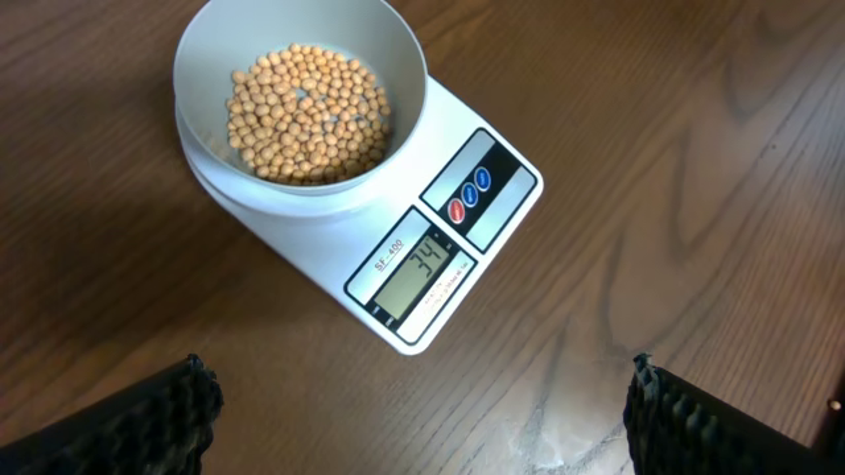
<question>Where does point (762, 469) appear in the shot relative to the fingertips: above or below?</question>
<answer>below</answer>
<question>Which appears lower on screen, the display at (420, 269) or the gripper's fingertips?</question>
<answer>the gripper's fingertips</answer>
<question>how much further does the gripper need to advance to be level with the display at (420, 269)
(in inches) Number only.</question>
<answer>6</answer>
